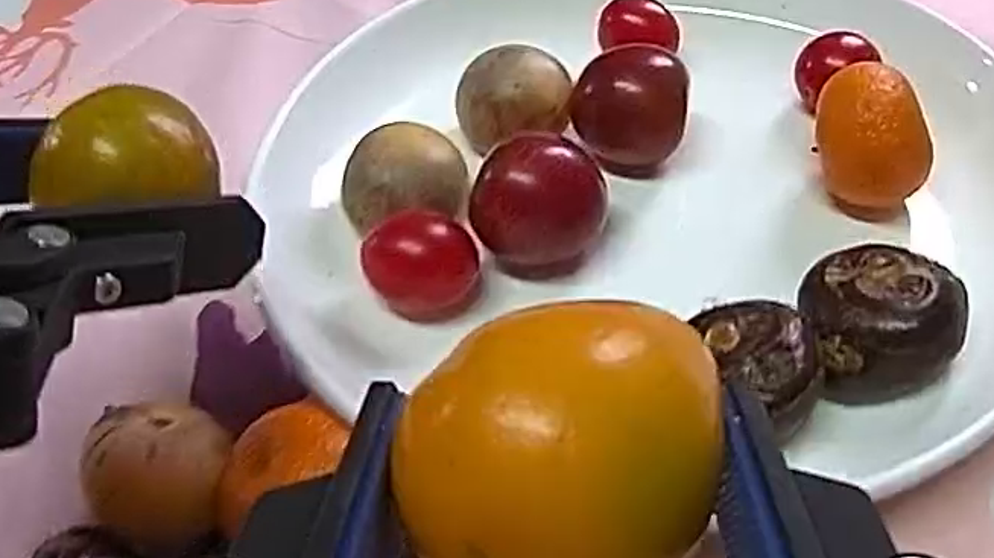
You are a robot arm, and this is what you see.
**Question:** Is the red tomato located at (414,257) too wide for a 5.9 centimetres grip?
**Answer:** No

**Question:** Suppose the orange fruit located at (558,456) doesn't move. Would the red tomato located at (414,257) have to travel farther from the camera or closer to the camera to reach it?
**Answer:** Closer

